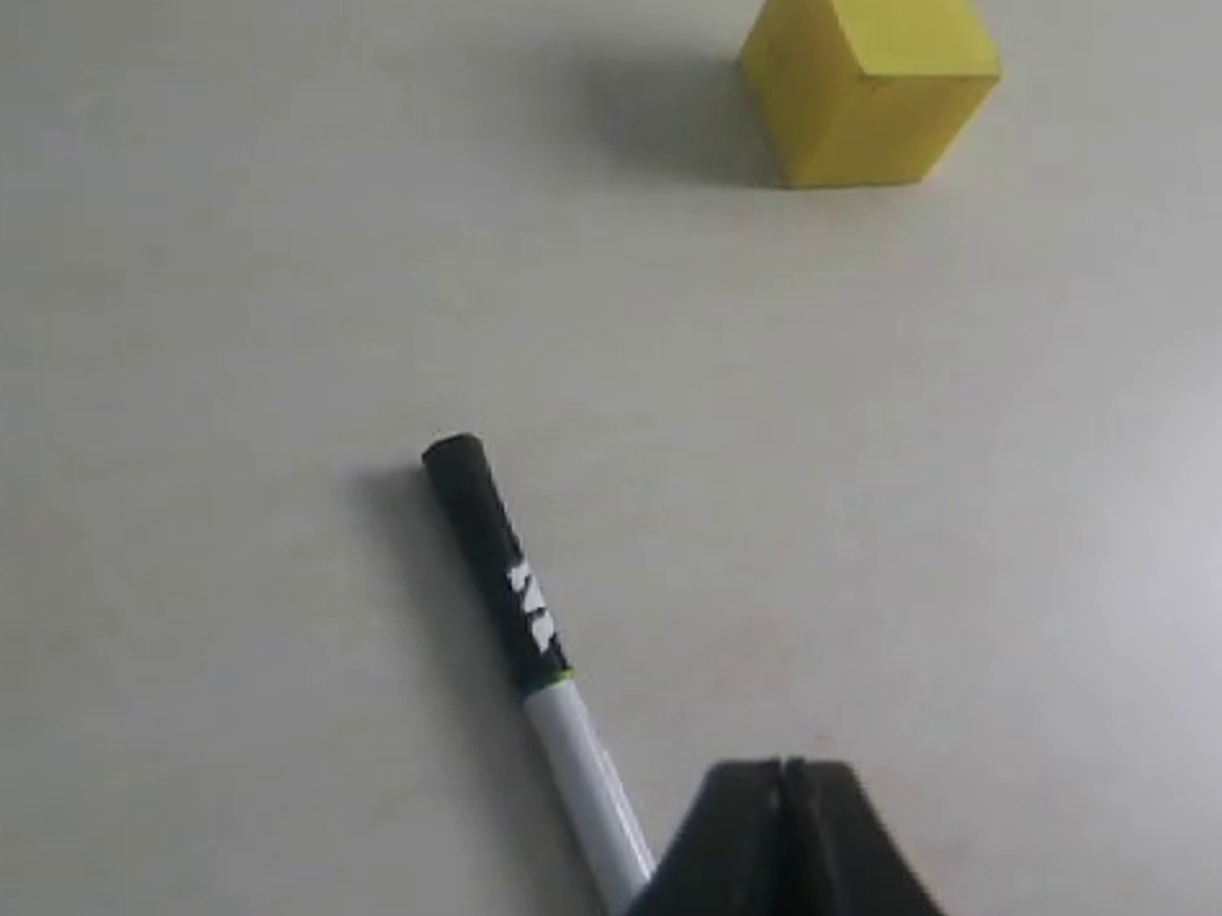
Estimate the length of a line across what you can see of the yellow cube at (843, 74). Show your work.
True size ≈ 9.4 cm
Opposite edges: (742, 74), (1002, 74)
Apparent size = 1002 − 742 = 260 px
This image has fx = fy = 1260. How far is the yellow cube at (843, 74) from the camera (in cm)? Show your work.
Depth = focal length × true size / apparent size = 1260 × 9.4 / 260 = 45.6 cm
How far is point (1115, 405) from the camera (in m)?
0.47
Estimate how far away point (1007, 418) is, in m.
0.45
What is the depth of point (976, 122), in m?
0.51
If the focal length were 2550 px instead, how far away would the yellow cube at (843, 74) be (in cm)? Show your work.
Depth = focal length × true size / apparent size = 2550 × 9.4 / 260 = 92.2 cm
